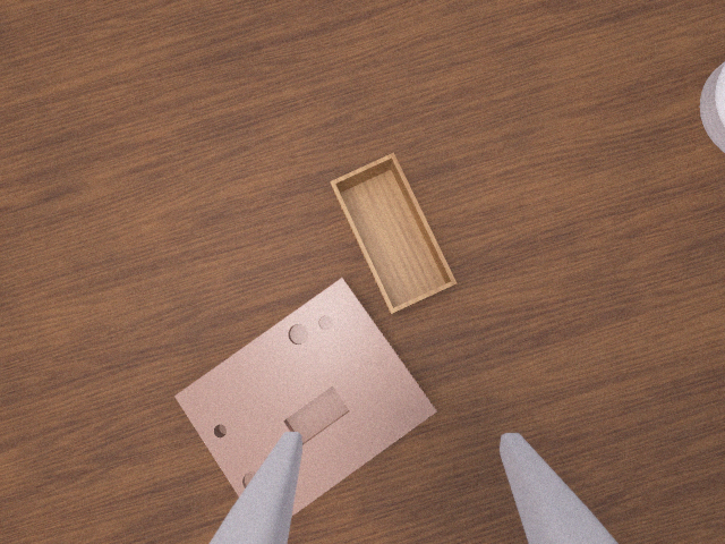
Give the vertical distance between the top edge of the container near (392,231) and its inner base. about 1.0 inches
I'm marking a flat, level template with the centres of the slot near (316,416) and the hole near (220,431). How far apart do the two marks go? about 2.7 inches
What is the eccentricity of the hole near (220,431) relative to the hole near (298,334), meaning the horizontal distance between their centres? about 3.4 inches
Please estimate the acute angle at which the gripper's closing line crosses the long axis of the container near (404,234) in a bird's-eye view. about 65°
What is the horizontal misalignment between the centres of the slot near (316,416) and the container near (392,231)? about 5.5 inches
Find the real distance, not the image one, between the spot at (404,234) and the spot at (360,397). about 4.9 inches
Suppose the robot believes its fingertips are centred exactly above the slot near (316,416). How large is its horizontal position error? about 2.3 inches
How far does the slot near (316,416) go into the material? about 0.4 inches
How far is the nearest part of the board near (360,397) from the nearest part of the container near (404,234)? about 0.5 inches
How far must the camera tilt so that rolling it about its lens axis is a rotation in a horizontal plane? about 6°
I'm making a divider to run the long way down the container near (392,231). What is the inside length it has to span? about 3.9 inches
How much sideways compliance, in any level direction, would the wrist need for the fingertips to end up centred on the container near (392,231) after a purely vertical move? about 4.0 inches
